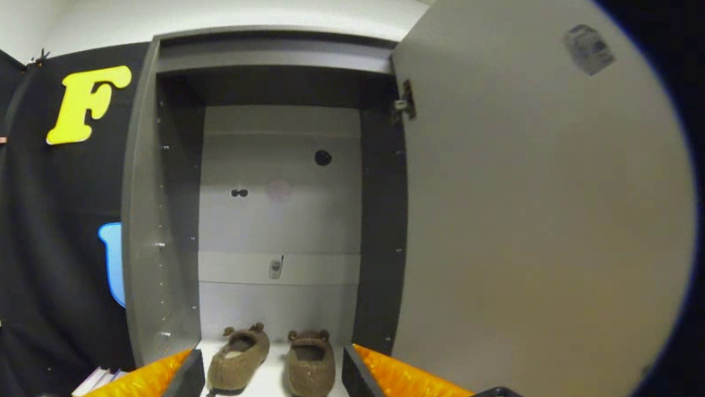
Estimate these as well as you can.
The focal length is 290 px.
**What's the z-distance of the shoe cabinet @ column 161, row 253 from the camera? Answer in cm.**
34.1 centimeters

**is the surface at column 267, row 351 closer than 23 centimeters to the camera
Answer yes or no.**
no

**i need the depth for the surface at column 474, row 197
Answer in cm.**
25.9 centimeters

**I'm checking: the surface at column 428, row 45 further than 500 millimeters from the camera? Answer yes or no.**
no

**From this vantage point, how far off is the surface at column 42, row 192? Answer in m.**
0.480 meters

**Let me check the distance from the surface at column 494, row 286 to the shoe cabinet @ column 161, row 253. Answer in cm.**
40.9 centimeters

